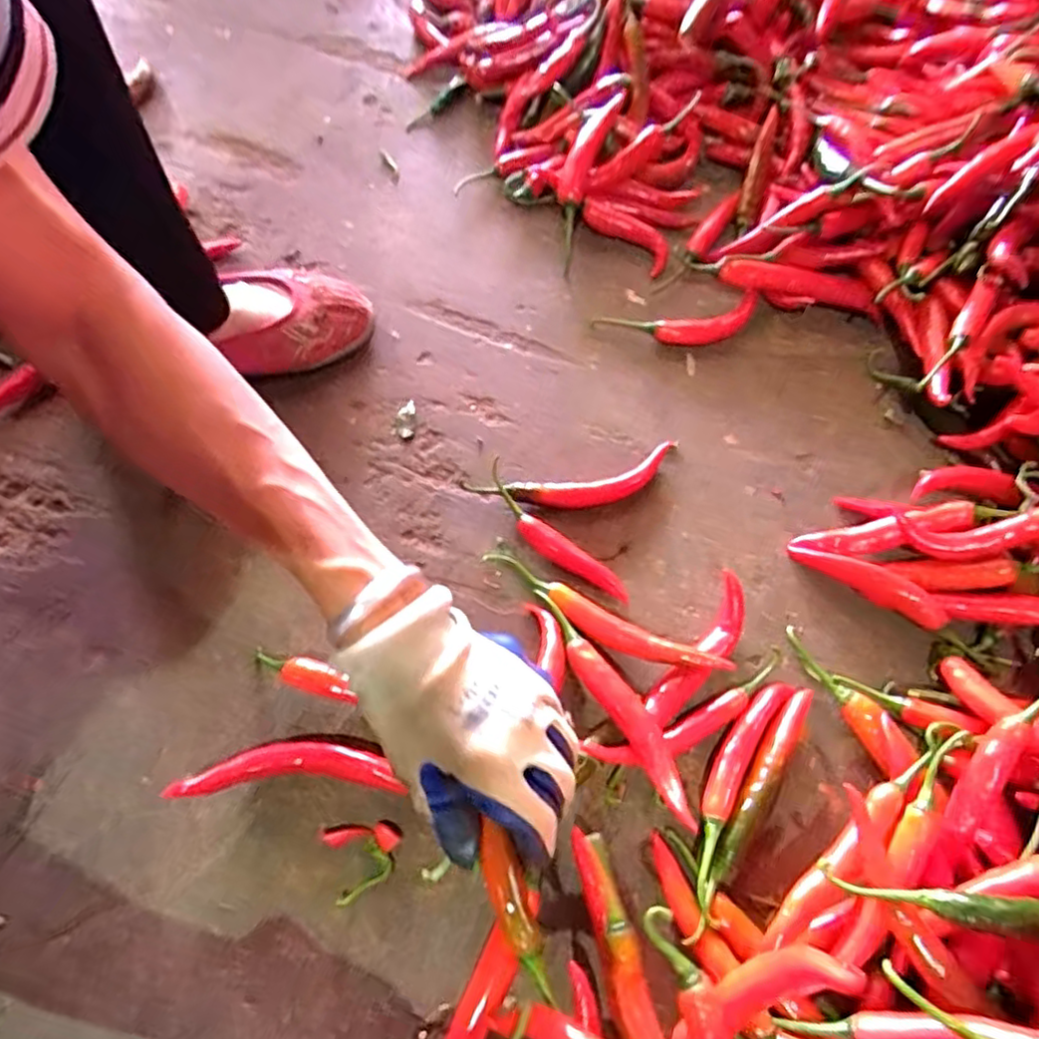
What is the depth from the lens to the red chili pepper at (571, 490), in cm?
48.3
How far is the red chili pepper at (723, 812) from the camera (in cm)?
39.6
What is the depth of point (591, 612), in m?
0.42
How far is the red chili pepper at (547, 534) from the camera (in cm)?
46.1
